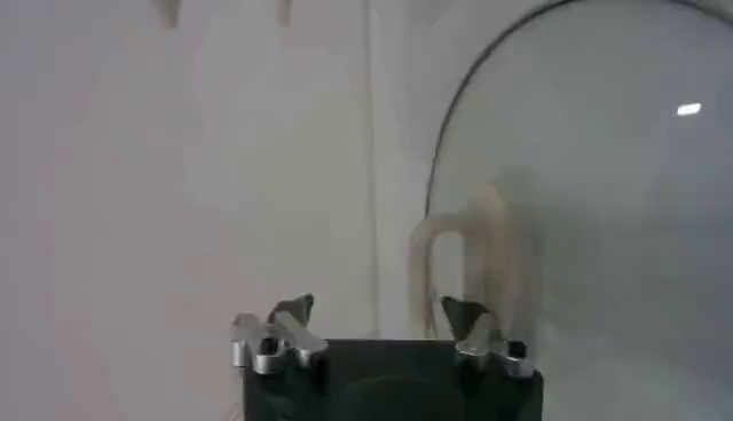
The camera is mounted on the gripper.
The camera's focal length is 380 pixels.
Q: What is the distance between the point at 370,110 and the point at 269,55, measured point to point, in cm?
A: Around 15.6 centimeters, point to point.
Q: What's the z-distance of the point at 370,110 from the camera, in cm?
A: Roughly 54.1 centimeters.
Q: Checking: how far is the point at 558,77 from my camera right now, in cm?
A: Estimated at 18.8 centimeters.
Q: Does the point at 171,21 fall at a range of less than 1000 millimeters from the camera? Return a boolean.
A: true
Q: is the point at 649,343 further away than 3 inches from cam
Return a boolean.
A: true
